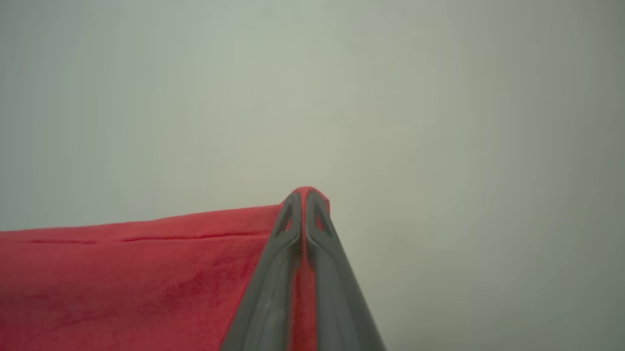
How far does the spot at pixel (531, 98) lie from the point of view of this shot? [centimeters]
40.2 centimeters
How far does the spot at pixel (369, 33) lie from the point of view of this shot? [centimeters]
43.6 centimeters
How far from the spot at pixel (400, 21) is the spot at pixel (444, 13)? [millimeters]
76 millimeters
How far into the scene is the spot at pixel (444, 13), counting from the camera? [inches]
16.2 inches
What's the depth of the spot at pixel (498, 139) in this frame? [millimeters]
419 millimeters
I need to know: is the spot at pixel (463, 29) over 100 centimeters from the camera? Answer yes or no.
No
